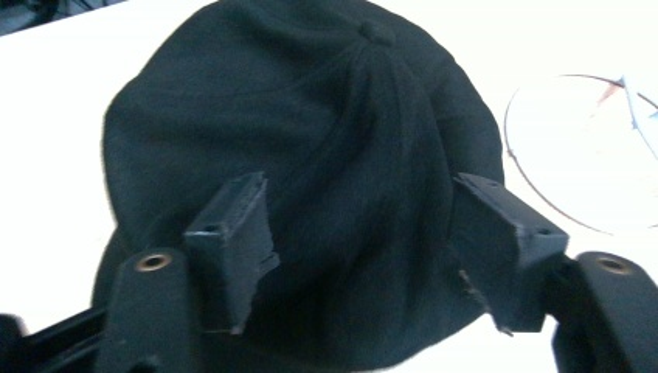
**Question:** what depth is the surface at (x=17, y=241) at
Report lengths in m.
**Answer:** about 0.213 m

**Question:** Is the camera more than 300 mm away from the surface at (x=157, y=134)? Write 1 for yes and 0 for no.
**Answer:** 0

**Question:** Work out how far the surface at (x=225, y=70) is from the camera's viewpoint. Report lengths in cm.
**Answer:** about 19.1 cm

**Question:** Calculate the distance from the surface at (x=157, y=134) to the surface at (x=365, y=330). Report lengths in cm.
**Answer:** about 13.5 cm

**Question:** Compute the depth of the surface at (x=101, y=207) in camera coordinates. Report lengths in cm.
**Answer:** about 22.3 cm

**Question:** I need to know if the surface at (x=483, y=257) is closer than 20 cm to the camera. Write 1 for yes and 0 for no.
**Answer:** 1

